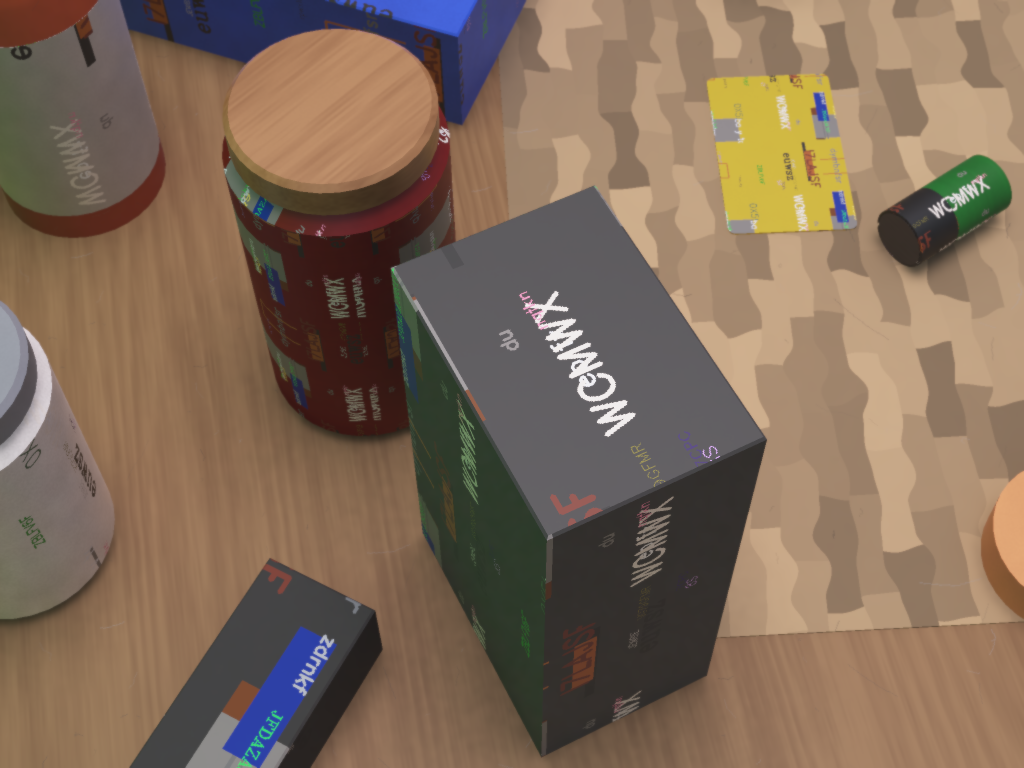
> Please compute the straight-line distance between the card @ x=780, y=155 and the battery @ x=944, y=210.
7.9 centimetres
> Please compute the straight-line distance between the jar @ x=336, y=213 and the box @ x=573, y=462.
13.1 centimetres
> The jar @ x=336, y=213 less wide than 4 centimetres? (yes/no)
No
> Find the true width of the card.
5.4 centimetres
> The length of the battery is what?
5.6 centimetres
